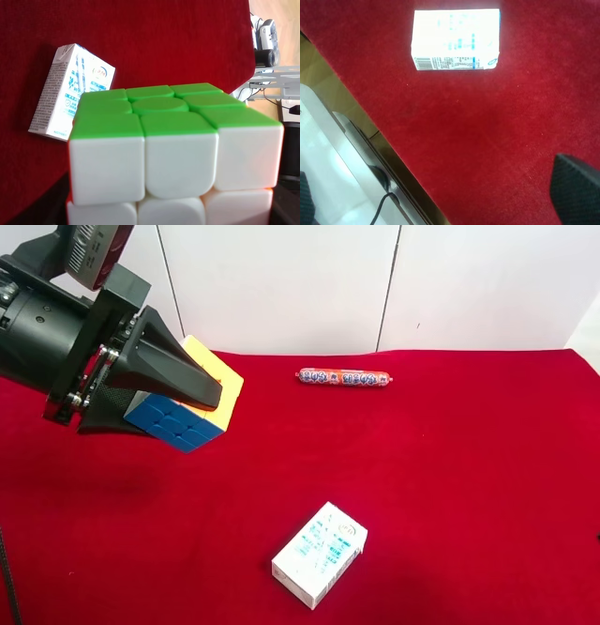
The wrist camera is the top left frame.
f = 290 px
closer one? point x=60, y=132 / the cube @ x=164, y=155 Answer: cube @ x=164, y=155
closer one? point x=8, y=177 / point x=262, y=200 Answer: point x=262, y=200
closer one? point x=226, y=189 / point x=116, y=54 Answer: point x=226, y=189
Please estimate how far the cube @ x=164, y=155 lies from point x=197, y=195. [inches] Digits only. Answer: 0.6
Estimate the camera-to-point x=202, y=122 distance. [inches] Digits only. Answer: 2.9
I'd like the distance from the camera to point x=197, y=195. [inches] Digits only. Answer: 2.9
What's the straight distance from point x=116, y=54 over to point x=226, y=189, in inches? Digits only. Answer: 14.6
